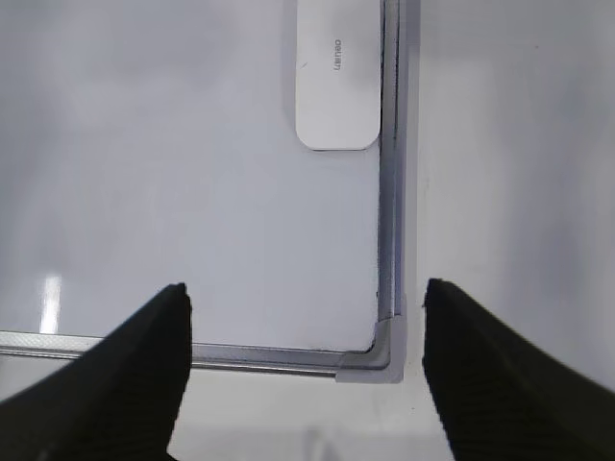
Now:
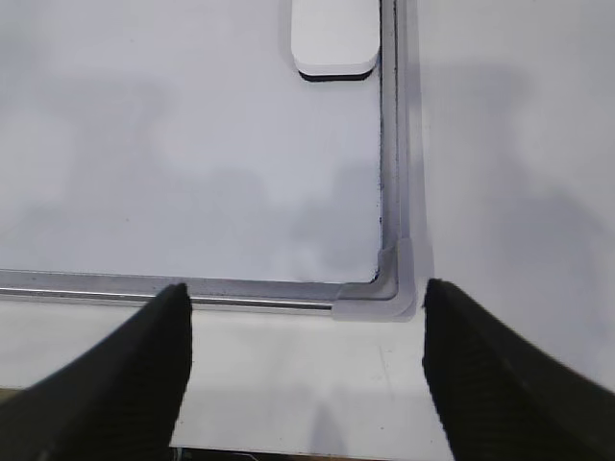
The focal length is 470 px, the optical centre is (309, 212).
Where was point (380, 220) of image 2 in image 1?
[376, 294]
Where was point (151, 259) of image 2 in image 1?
hidden
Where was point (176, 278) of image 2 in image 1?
[207, 343]
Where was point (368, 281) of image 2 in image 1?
[365, 350]
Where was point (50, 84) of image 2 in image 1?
[70, 148]
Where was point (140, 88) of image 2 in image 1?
[156, 155]
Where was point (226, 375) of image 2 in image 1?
[253, 420]
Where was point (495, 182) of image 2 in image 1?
[477, 255]
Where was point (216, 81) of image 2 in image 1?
[226, 147]
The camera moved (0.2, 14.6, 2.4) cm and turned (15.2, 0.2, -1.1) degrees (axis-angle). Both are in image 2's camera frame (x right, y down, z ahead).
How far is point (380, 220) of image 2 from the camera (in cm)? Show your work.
In image 1: (376, 294)
Lens distortion: small
Corrected for the turn = (376, 294) rotated by (-15.2, -0.2, 1.1) degrees = (377, 433)
Disparity in y = 433 − 220 = 213 px
Pixels from centre = 433 − 212 = 221 px
Depth = (focal length × move down − pixels from centre × move ahead) / disparity = (470 × 14.6 − 221 × 2.4) / 213 = (6862 − 530.4) / 213 = 6331.6 / 213 = 29.7 cm
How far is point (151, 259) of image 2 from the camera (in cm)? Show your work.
In image 1: hidden, so can't triangulate
Depth by eye ≈ 30.2 cm
